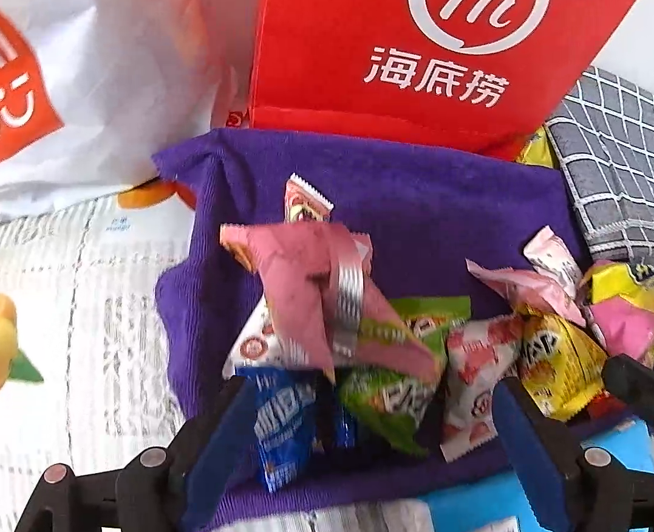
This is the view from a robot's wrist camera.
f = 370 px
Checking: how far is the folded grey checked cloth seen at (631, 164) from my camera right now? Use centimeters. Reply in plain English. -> The camera is separated from the folded grey checked cloth seen at (631, 164) by 29.1 cm.
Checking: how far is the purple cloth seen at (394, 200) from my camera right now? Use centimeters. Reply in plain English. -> The camera is separated from the purple cloth seen at (394, 200) by 25.4 cm.
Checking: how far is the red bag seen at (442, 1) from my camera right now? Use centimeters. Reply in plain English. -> The camera is separated from the red bag seen at (442, 1) by 15.6 cm.
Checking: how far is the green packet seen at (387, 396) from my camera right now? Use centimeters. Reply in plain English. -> The camera is separated from the green packet seen at (387, 396) by 14.1 cm.
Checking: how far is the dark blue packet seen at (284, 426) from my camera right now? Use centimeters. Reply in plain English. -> The camera is separated from the dark blue packet seen at (284, 426) by 13.5 cm.
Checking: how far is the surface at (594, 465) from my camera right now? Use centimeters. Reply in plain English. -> The camera is separated from the surface at (594, 465) by 5.8 cm.
